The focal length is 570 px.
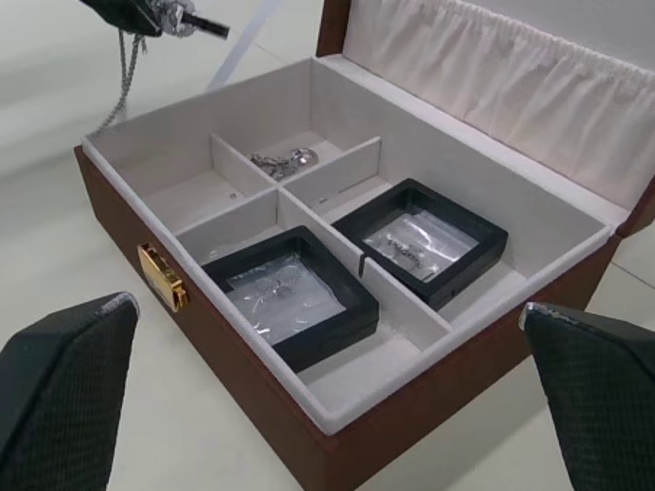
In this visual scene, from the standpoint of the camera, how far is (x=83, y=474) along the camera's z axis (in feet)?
0.238

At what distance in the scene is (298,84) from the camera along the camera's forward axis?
37.1 cm

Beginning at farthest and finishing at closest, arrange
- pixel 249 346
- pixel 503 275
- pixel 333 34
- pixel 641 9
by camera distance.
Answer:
pixel 333 34
pixel 503 275
pixel 641 9
pixel 249 346

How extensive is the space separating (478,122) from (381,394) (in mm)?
196

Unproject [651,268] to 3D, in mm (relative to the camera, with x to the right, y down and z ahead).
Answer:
(179, 13, 324)

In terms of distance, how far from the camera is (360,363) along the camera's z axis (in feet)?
0.853

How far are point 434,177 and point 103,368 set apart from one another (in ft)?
0.916

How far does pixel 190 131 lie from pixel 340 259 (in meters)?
0.123

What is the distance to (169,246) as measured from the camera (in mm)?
244

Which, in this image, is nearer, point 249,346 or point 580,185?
point 249,346

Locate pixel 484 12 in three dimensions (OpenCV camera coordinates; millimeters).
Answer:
(83, -124, 311)

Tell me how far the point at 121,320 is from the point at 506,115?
278mm

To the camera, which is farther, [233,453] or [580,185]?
[580,185]

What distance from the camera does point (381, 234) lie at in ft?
1.045

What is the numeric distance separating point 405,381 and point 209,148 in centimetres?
20.8

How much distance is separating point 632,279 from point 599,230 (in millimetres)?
73

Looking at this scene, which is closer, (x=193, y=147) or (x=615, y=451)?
(x=615, y=451)

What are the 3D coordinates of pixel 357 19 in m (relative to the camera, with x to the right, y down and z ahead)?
(0.019, -0.144, 0.371)

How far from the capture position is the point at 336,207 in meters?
0.338

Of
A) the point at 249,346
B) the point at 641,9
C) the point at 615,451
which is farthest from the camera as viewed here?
the point at 641,9

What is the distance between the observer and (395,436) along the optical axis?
0.706 feet

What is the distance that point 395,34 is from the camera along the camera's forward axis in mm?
357

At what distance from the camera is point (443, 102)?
1.133ft
